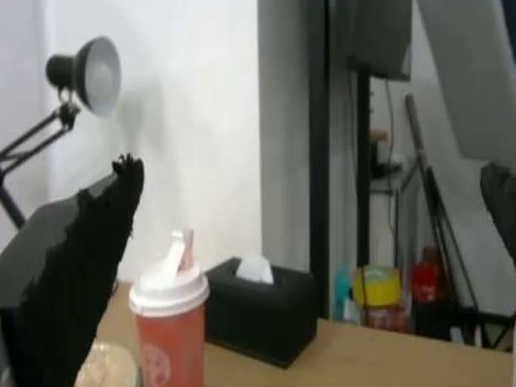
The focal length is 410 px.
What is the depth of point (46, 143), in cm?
90.5
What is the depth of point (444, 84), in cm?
191.3
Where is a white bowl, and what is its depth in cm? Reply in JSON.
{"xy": [106, 386], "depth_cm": 58.7}
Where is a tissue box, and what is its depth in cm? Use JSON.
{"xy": [265, 322], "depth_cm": 70.8}
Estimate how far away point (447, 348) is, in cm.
73.8
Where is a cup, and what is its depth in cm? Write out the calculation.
Pixel: (167, 302)
Edges: (140, 351), (203, 352)
Apparent size = √((203 - 140)² + (352 - 351)²) = 63 px
True size ≈ 6.8 cm
Depth = focal length · true size / apparent size = 410 · 6.8 / 63 = 44.3 cm
